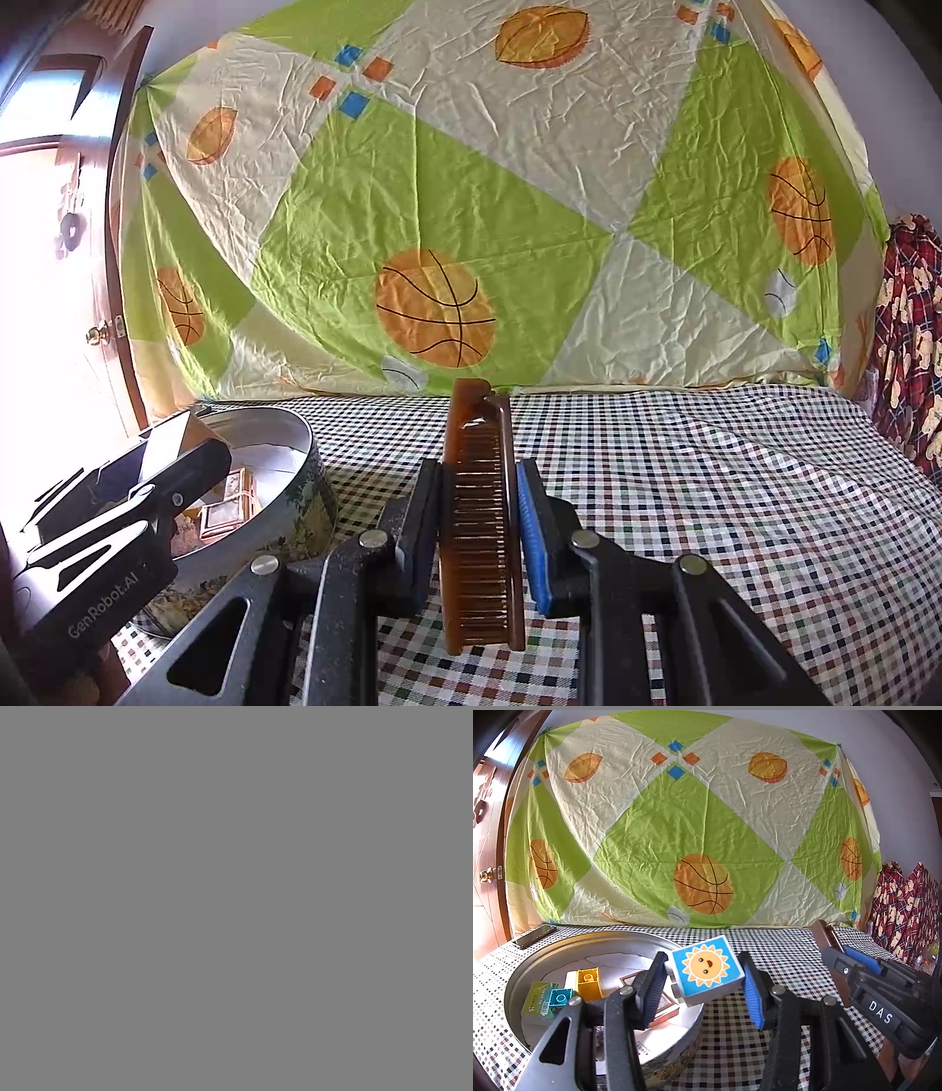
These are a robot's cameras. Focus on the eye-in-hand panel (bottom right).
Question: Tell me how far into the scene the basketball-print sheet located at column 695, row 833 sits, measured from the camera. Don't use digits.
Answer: forty-two centimetres

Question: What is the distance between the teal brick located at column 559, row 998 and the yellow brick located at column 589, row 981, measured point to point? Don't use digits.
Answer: five centimetres

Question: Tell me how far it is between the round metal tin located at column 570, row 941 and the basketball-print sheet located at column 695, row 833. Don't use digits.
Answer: thirty-seven centimetres

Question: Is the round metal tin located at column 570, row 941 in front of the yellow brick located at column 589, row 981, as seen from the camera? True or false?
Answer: false

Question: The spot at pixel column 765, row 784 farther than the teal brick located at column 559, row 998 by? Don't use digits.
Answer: twenty-six centimetres

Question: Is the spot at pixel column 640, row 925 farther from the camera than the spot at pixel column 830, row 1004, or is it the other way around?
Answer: the spot at pixel column 640, row 925

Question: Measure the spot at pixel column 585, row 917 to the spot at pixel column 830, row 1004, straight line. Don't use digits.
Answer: fifty-eight centimetres

